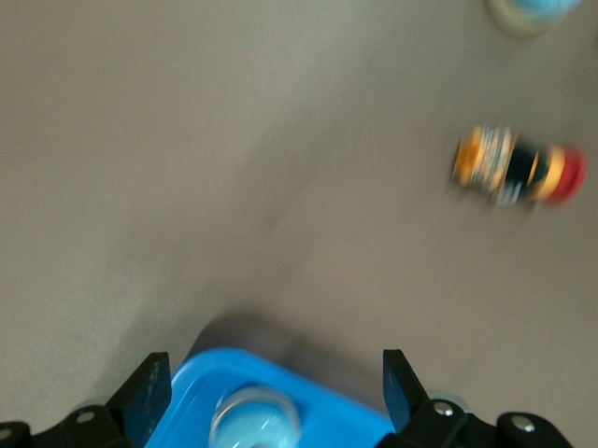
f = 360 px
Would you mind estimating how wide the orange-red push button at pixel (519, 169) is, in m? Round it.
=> 0.04 meters
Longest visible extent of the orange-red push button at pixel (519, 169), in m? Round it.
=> 0.08 meters
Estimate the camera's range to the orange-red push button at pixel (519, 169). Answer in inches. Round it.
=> 9 inches
